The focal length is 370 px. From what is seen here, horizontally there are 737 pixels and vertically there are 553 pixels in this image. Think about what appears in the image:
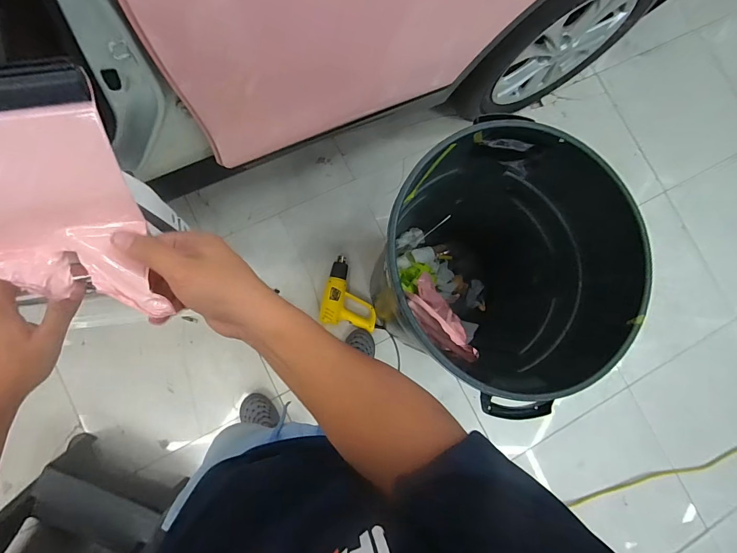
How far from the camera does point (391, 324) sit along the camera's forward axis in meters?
1.299

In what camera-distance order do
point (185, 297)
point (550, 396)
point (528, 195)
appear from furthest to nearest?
1. point (528, 195)
2. point (550, 396)
3. point (185, 297)

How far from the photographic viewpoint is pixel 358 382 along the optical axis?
1.063ft

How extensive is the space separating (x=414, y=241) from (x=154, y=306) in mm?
1058

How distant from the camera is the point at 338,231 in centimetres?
139.0

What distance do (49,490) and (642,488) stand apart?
1781 mm

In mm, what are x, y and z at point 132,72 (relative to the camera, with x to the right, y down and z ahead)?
(-452, -391, 712)

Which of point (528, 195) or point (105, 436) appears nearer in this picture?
point (528, 195)

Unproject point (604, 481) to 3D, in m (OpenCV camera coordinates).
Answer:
(0.831, 0.720, 1.306)

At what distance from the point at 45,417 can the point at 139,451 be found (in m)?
0.322

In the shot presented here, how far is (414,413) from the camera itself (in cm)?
31.3

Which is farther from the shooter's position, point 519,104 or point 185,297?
point 519,104

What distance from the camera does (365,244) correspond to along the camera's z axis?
138.1 cm

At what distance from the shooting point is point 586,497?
1.385 meters

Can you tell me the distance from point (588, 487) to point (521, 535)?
4.731 ft

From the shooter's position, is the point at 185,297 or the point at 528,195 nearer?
the point at 185,297

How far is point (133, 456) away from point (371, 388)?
49.78 inches

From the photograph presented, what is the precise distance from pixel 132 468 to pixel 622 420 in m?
1.637

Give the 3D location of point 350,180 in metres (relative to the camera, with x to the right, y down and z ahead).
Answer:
(-0.068, -0.362, 1.401)

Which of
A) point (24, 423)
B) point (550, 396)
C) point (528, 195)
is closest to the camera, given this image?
point (550, 396)

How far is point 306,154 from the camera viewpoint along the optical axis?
1367 mm

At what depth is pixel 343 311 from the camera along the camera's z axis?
131.0 centimetres

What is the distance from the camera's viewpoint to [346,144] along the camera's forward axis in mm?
1396
